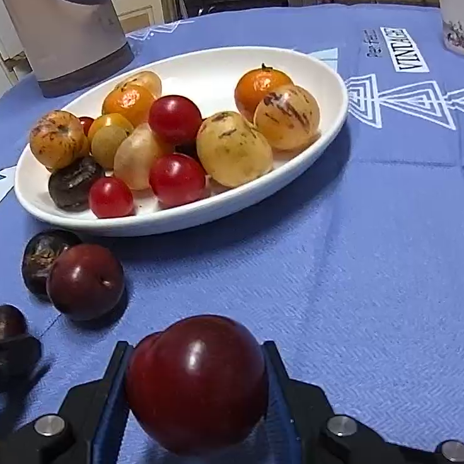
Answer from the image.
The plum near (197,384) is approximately 0.040 m in width.
